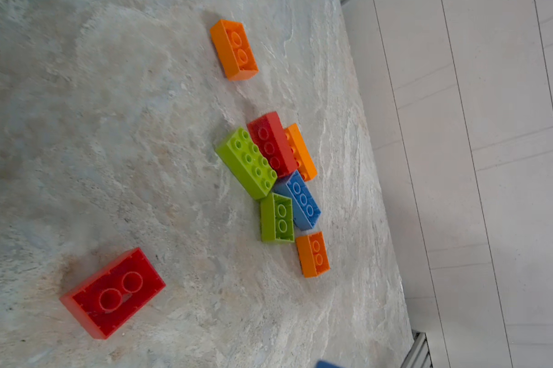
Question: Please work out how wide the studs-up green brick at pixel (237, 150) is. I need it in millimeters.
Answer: Approximately 34 millimeters

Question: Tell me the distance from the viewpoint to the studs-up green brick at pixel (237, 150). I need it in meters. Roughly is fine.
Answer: Approximately 0.29 meters

